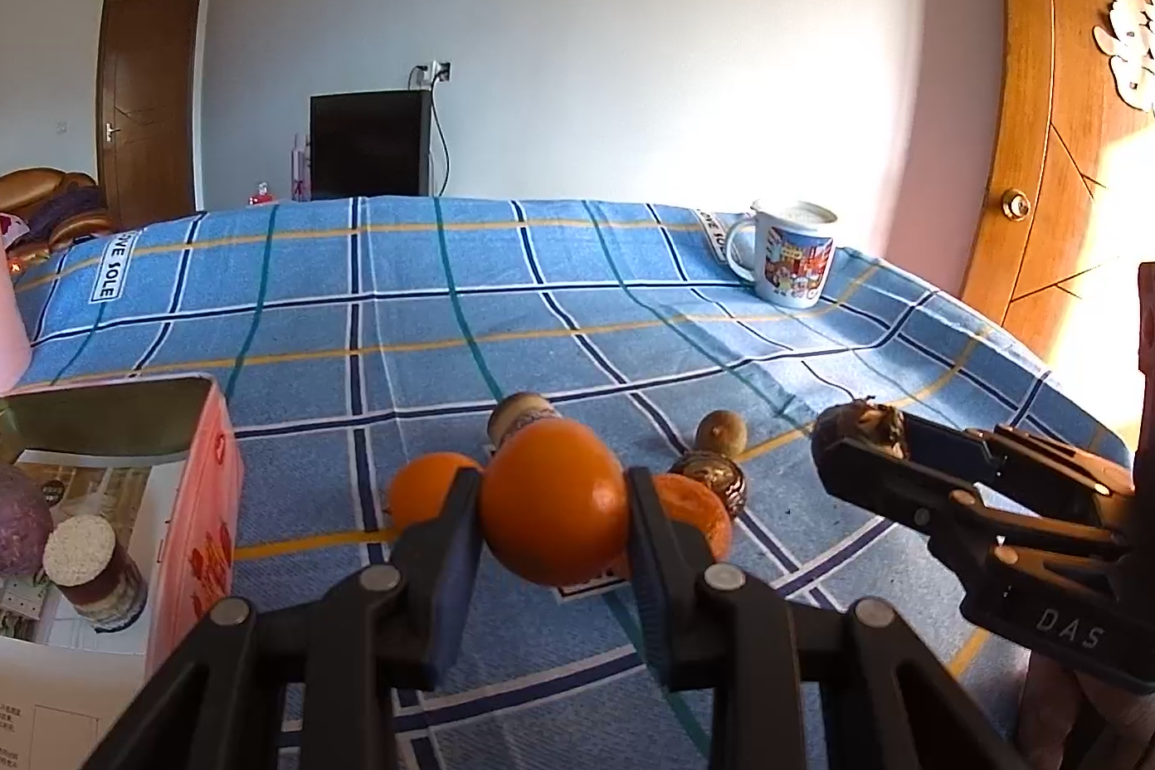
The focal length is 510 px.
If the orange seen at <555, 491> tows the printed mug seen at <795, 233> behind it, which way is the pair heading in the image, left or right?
left
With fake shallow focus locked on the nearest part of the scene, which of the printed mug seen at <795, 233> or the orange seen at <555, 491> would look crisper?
the orange
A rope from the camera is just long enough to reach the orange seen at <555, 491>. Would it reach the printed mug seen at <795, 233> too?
no
